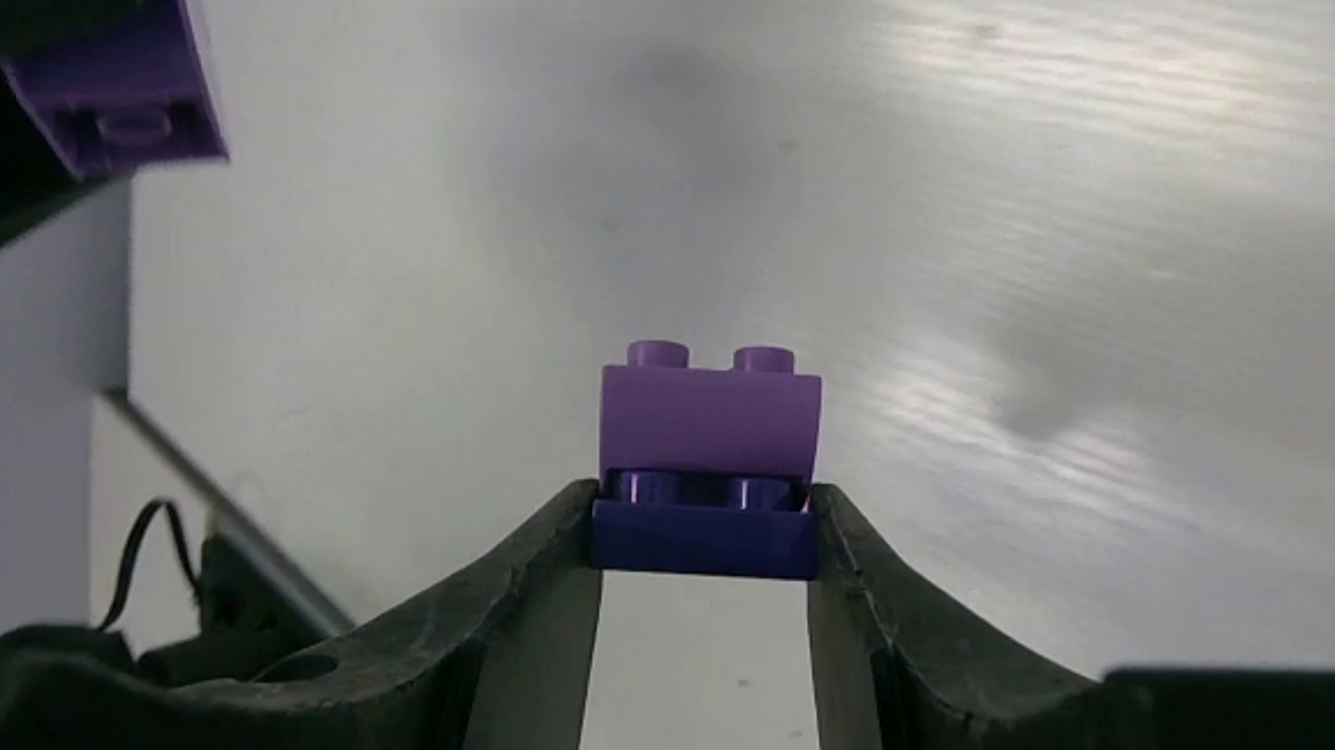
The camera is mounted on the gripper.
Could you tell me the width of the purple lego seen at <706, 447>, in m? About 0.031 meters, judging by the image.
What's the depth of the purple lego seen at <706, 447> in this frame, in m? 0.132 meters from the camera.
